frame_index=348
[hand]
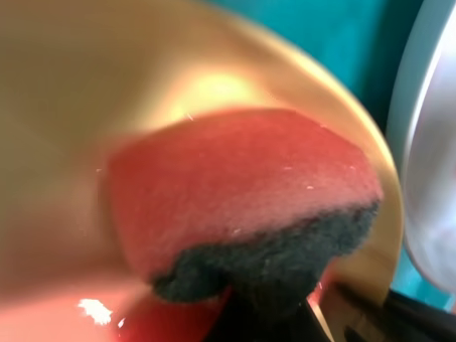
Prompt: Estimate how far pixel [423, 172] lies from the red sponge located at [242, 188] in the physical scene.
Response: 7.8 centimeters

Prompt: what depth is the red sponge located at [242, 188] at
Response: 7.7 centimeters

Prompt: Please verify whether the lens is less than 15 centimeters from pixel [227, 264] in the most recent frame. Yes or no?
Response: Yes

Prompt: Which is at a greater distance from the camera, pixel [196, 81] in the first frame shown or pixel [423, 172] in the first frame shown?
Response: Pixel [423, 172] in the first frame shown

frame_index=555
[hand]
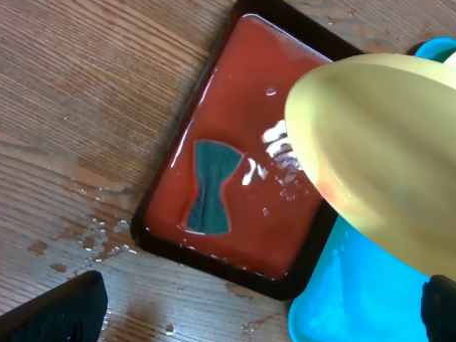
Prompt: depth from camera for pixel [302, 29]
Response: 33.8 centimeters

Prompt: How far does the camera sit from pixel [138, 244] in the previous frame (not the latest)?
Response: 8.4 centimeters

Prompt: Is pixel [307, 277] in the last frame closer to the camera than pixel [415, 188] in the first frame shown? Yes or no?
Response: No

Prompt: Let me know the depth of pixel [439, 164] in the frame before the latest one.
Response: 11.5 centimeters

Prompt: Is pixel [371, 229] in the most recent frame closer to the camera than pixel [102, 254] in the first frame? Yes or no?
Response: No

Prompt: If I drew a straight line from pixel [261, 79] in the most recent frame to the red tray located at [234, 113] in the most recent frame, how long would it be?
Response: 4.6 centimeters

